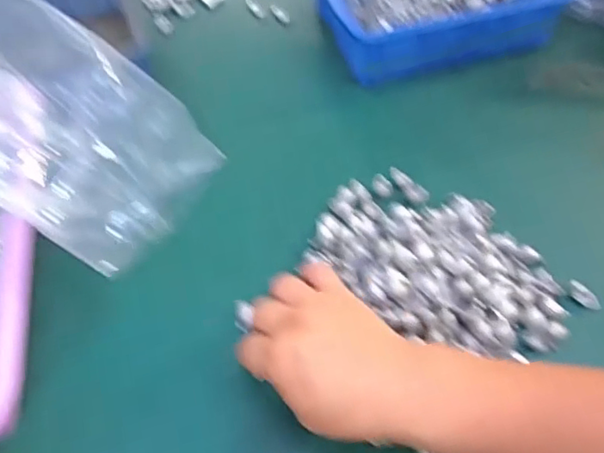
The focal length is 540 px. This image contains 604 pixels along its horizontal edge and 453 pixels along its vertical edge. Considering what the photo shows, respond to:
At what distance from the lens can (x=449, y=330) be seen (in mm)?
398

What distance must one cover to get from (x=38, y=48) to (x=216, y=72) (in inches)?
7.50

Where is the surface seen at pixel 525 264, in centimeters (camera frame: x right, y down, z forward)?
(17.3, 2.7, 43.0)

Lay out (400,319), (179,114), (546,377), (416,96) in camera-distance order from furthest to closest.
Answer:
(416,96), (179,114), (400,319), (546,377)

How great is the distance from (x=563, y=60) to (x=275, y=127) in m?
0.32

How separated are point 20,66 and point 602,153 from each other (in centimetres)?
52.7

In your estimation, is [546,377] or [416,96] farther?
[416,96]

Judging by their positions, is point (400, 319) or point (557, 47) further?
point (557, 47)

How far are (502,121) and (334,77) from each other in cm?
17.8

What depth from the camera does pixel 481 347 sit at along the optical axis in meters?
0.40

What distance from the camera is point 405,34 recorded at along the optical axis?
20.19 inches

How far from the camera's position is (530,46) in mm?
562

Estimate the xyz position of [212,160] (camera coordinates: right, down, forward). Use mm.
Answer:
(-81, -62, 490)

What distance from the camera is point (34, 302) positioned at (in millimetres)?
413

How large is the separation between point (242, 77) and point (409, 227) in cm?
26.3

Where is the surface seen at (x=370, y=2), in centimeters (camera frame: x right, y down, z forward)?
(7.6, -24.9, 57.1)

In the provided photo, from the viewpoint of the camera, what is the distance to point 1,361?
328mm

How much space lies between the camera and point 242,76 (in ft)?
1.89

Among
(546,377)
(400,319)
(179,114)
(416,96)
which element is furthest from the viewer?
(416,96)

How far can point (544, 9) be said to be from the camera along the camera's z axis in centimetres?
52.3

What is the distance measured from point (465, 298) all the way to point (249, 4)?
415mm

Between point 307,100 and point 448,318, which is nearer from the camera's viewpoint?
point 448,318

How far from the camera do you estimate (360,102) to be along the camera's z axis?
54.7cm
